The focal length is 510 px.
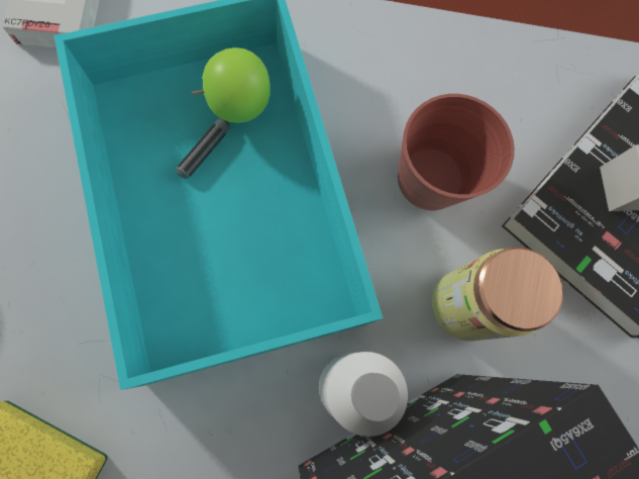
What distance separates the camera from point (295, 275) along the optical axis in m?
0.465

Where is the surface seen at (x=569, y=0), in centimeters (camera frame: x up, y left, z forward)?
(64.7, -67.5, 142.6)

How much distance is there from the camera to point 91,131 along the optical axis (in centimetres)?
44.1

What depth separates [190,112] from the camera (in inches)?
19.46

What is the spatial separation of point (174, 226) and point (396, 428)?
0.258 metres

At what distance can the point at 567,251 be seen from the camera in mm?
464

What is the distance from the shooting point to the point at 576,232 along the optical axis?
1.538ft

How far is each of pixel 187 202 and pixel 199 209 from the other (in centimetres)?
1.3

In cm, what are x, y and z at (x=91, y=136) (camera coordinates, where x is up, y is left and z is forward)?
(8.9, 19.9, 43.6)

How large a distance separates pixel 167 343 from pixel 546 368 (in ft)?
1.104

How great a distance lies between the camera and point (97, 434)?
0.424m

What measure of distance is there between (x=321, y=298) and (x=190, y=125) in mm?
209

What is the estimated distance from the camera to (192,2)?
0.526m

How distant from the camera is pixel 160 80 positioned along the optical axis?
0.500m
